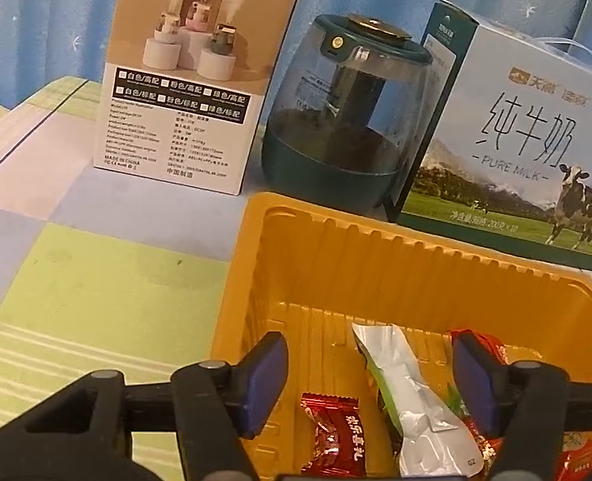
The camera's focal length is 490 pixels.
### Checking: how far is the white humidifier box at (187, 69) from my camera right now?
0.354 m

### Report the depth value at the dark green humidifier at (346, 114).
0.375 m

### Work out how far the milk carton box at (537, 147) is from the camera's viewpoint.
0.395 m

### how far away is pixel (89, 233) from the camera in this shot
0.331 m

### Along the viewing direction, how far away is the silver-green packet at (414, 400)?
0.256 m

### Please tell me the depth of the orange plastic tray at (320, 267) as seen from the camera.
0.321 m

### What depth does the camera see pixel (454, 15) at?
0.386 m

